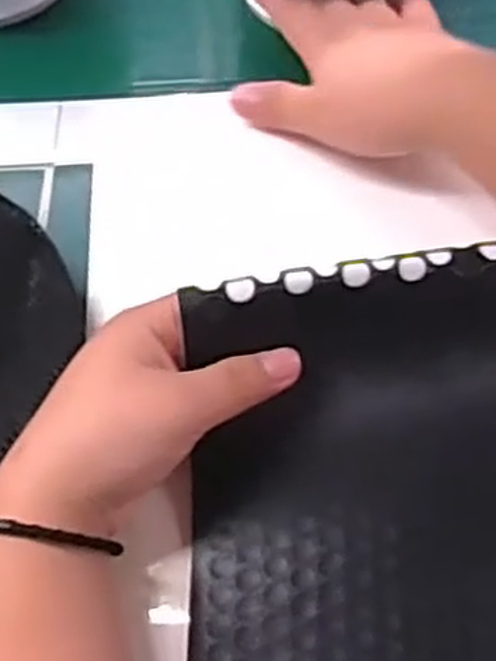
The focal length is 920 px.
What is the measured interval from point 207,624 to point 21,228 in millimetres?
192

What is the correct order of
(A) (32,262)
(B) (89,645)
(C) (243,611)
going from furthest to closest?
(A) (32,262)
(C) (243,611)
(B) (89,645)

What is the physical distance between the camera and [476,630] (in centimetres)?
32.7

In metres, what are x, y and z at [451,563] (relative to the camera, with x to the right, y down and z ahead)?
(0.078, 0.089, 0.339)

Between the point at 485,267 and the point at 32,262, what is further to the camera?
the point at 32,262

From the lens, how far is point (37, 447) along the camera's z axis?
32.1 cm

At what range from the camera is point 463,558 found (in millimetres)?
338

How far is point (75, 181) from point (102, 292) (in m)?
0.066

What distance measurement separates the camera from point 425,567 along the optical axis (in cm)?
34.1

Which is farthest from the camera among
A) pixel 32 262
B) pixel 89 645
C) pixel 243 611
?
pixel 32 262

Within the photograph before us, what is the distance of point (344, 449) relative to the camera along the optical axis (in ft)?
1.192

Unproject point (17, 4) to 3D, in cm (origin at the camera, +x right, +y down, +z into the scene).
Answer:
(-12.3, -17.3, 53.1)

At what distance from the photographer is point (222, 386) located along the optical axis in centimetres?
33.8

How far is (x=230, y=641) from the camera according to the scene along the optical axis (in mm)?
338

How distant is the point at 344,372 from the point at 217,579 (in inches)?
3.78

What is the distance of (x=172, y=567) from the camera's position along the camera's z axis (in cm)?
36.0

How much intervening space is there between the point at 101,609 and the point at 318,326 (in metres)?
0.137

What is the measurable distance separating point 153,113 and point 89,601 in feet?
0.861

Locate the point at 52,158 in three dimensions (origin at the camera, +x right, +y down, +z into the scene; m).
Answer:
(-0.095, -0.083, 0.473)

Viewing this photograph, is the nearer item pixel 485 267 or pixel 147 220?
pixel 485 267

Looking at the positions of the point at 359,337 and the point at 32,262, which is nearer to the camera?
the point at 359,337

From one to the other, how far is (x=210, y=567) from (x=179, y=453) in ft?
0.175

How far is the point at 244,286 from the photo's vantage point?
338 mm
